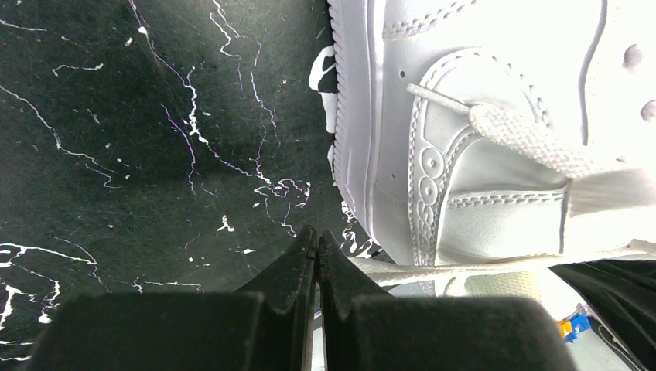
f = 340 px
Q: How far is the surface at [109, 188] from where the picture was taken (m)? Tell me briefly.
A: The depth is 0.132 meters.
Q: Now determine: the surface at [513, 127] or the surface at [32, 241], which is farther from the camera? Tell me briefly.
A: The surface at [32, 241] lies farther out.
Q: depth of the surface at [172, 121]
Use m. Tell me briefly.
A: Its depth is about 0.125 meters.
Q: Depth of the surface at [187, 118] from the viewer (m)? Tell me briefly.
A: It's roughly 0.126 meters from the lens.
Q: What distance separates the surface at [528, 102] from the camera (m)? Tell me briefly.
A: Depth: 0.080 meters.
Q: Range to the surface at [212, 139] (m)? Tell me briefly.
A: Around 0.138 meters.
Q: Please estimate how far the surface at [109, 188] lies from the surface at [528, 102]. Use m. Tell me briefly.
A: About 0.146 meters.
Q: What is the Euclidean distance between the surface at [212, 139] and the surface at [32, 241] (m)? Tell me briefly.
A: Roughly 0.083 meters in a straight line.
